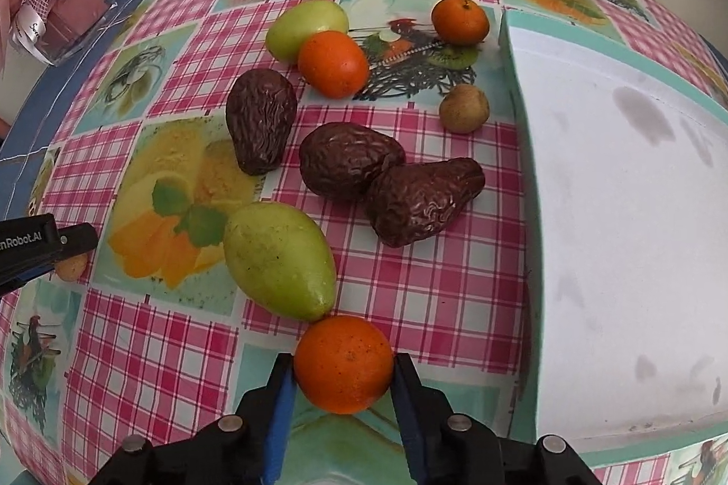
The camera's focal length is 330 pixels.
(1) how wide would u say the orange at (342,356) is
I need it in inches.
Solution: My estimate is 1.4 in.
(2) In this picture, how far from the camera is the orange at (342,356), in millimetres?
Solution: About 106 mm.
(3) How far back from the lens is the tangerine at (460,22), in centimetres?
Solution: About 13.5 cm.
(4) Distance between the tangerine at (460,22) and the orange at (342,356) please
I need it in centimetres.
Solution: roughly 19.0 cm
